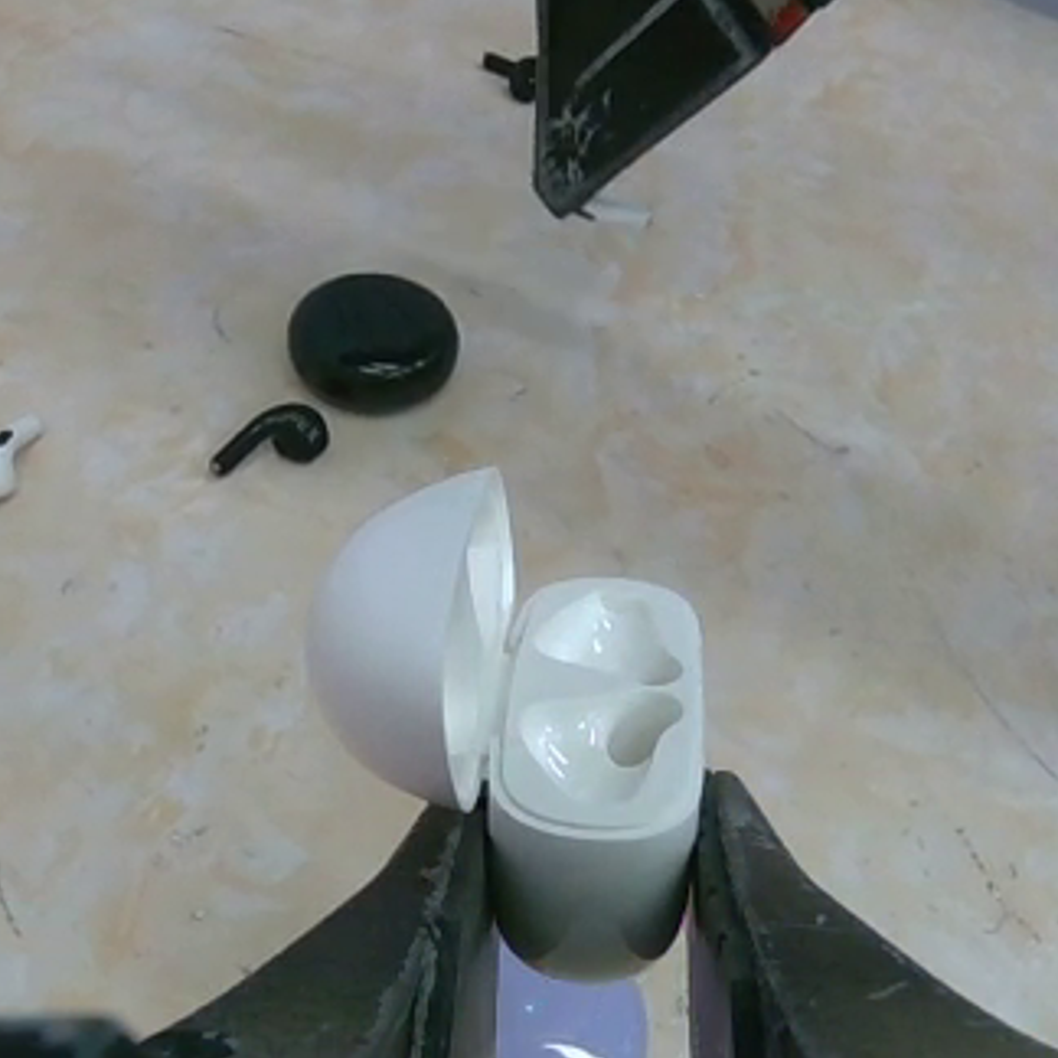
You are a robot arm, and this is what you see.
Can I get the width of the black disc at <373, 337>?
4.8cm
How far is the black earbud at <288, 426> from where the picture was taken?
34.7cm
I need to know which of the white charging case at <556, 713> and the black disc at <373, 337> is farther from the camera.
the black disc
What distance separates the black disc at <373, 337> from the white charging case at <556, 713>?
26.1cm
